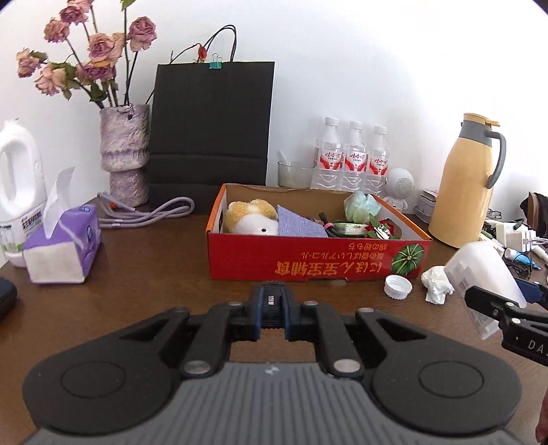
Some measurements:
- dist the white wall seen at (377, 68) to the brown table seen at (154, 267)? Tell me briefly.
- 0.657 m or so.
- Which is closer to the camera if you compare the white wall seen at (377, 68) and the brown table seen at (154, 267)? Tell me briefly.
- The brown table, it seems.
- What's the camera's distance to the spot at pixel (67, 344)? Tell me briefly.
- 0.185 m.
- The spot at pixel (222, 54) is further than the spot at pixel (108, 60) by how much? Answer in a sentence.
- I'd say 0.167 m.
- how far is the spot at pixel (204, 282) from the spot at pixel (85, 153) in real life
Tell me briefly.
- Looks like 0.565 m.
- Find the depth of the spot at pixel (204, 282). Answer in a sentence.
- I'd say 0.324 m.
